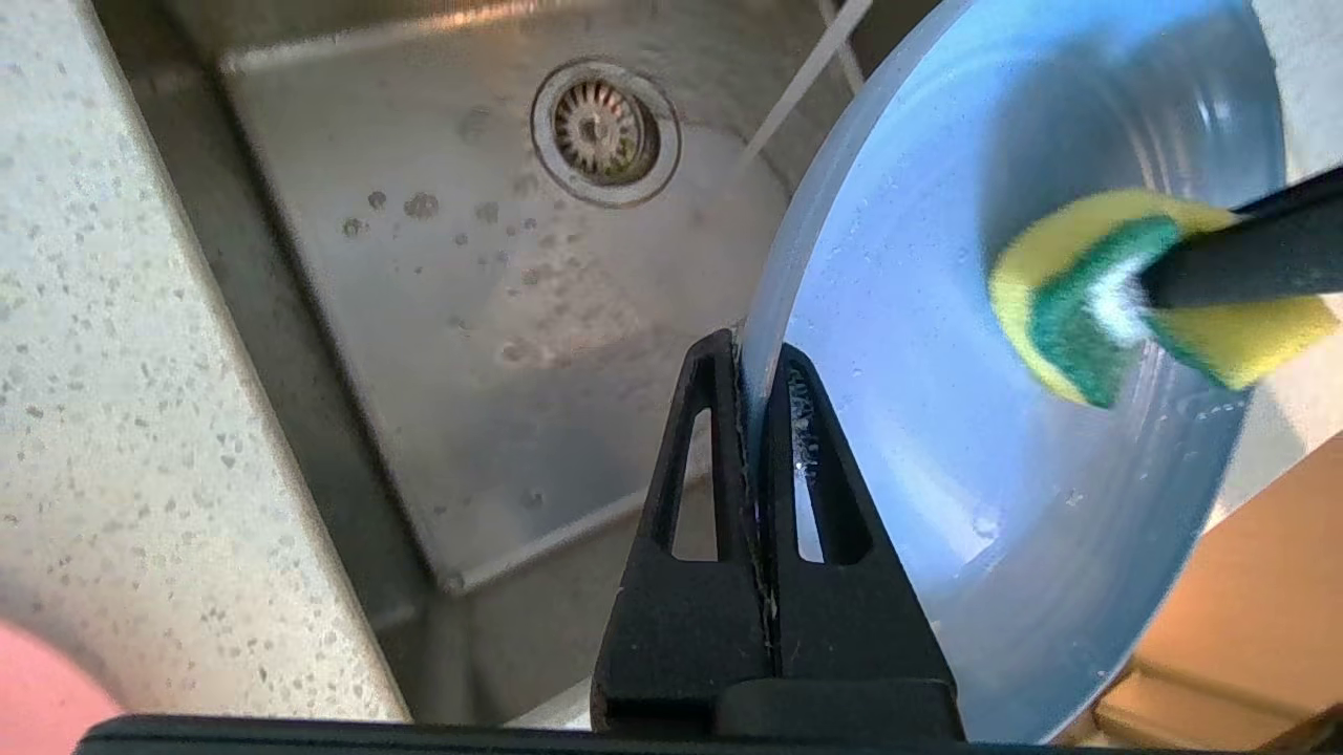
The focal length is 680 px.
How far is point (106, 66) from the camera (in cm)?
23.1
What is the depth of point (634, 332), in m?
0.518
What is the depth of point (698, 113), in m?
0.558
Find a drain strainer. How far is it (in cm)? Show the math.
Position in the image: (603, 116)
Edges: (534, 101), (675, 168)
Size in the image = √((675 - 534)² + (168 - 101)²) = 156 px
Actual size ≈ 11.7 cm
Depth = focal length · actual size / size in the image = 680 · 11.7 / 156 = 51.0 cm
